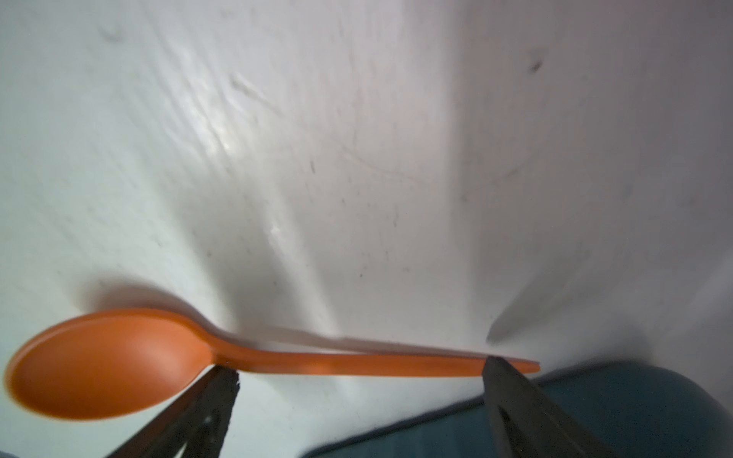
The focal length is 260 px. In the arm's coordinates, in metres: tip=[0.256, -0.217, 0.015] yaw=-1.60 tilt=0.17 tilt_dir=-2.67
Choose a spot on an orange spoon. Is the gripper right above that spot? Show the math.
Orange spoon: at (108, 363)
Spot straight below the gripper: (362, 356)
Offset right in the image ≈ -0.081 m
Offset up in the image ≈ 0.016 m (as if seen from straight overhead; perspective puts the point's pixel below the landing spot)
Image right, in the arm's axes = (cos(yaw), sin(yaw)) = (cos(-1.60), sin(-1.60)) = (-0.029, -1.000)
Image up, in the arm's axes = (-sin(yaw), cos(yaw)) = (1.000, -0.029)
Move = offset right × image right + offset up × image up = -0.081 × (-0.029, -1.000) + 0.016 × (1.000, -0.029) = (0.018, 0.081) m
Target = tip + move = (0.256, -0.217) + (0.018, 0.081) = (0.274, -0.136) m
Distance to move = √(0.018² + 0.081²) = 0.083 m
Lined up (within 0.02 m)? 0.083 ≥ 0.02, so no
